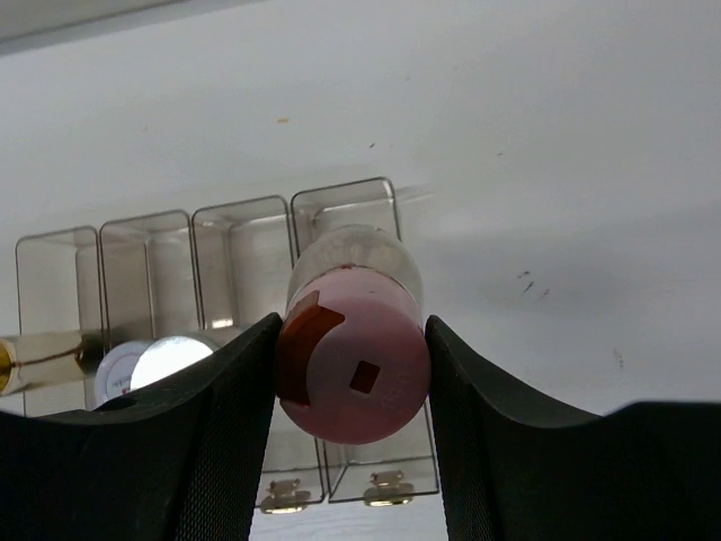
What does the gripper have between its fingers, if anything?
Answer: It is holding a rounded object with a pink top that has dark reddish-brown patches on it.
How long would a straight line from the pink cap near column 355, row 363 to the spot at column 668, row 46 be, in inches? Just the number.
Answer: 16.2
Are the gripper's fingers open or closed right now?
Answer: Partly closed, around an object
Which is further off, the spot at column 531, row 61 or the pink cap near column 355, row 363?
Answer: spot at column 531, row 61
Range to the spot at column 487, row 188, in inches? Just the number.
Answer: 14.8
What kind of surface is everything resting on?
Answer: A plain white surface
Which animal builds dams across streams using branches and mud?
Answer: The beaver
